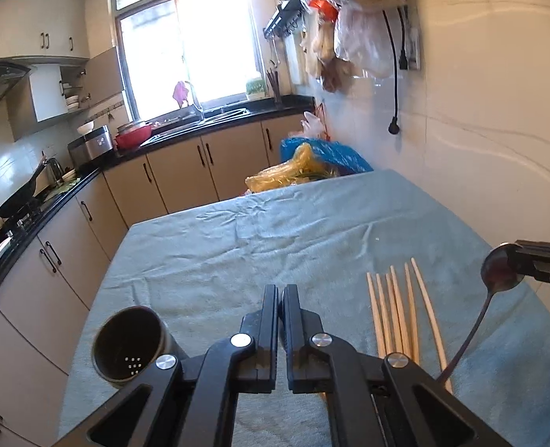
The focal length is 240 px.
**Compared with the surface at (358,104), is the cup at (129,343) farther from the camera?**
no

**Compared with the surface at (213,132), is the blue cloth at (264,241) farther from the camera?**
no

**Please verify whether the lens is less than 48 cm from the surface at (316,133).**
no

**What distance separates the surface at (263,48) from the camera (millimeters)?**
1529 mm

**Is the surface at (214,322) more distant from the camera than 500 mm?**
no

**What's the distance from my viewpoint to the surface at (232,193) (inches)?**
61.4 in

